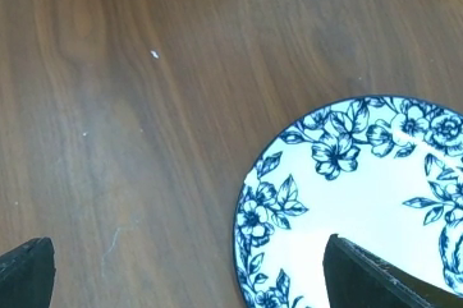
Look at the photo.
### Would moving the floral plate at pixel 399,174 left or right bring it to the horizontal centre of the image?
(1) left
(2) right
(1) left

### Say the robot moves its gripper 7 centimetres forward in the direction it's pointing. Would the fingertips end up short of where they'd be level with the floral plate at pixel 399,174?
(1) Yes
(2) No
(1) Yes

